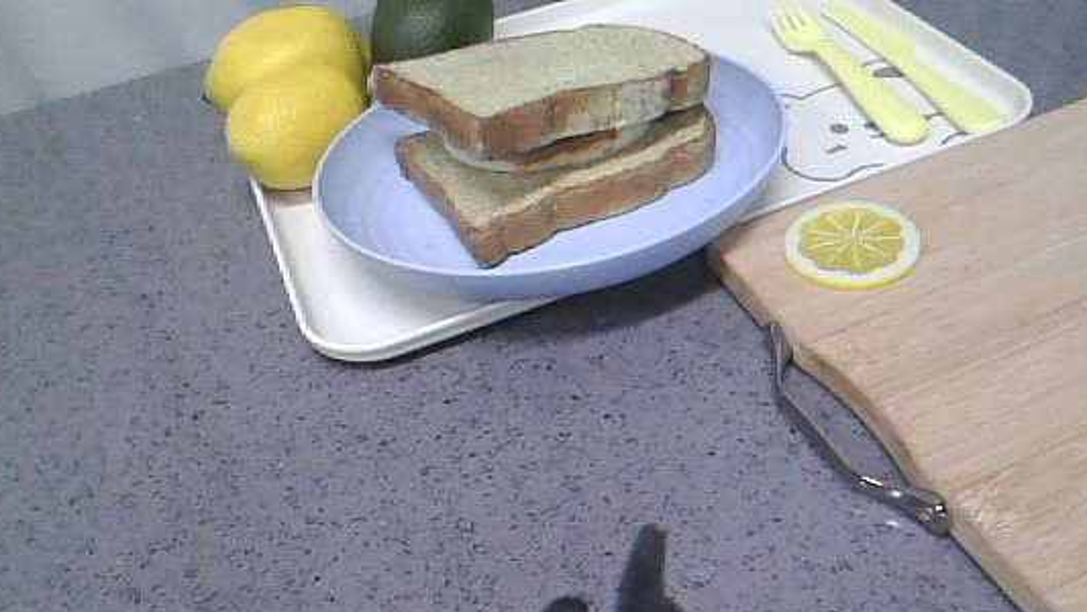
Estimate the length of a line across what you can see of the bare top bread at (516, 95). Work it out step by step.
Physical span ≈ 13.9 cm
Edges: (413, 117), (708, 55)
Apparent span = √((708 − 413)² + (117 − 55)²) = 301 px
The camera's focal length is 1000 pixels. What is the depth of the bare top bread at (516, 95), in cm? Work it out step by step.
Distance = focal length × physical span / apparent span = 1000 × 13.9 / 301 = 46.2 cm
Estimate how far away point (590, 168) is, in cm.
45.6
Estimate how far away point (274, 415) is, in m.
0.419
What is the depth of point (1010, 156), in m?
0.464
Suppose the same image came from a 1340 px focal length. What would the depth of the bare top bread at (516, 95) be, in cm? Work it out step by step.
Distance = focal length × physical span / apparent span = 1340 × 13.9 / 301 = 61.9 cm
